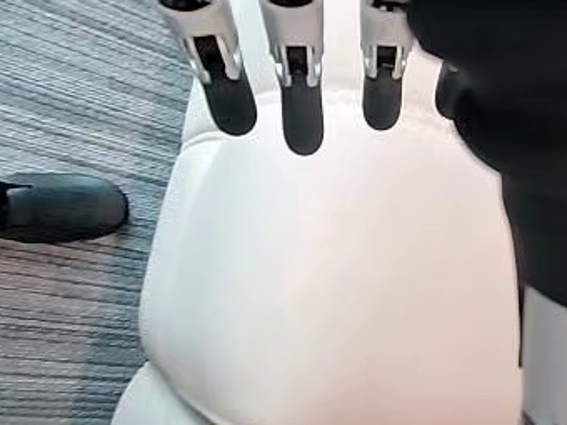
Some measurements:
The depth at the point at (x=84, y=390) is 60.0 cm.
The depth at the point at (x=467, y=367) is 26.7 cm.
The depth at the point at (x=309, y=77) is 16.2 cm.
